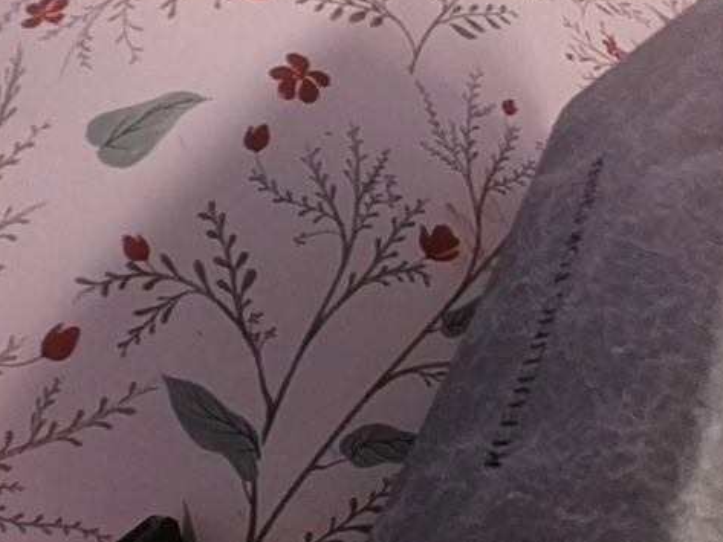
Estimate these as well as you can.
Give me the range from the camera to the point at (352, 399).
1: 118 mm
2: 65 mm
1
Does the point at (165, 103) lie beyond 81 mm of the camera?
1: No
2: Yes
2
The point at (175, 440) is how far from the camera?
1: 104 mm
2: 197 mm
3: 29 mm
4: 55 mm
1
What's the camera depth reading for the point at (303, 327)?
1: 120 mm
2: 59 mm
1
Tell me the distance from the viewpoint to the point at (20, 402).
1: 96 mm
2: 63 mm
1
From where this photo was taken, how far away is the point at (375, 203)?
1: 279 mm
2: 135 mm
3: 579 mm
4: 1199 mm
2
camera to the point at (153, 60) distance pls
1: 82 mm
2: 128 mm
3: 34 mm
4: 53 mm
2
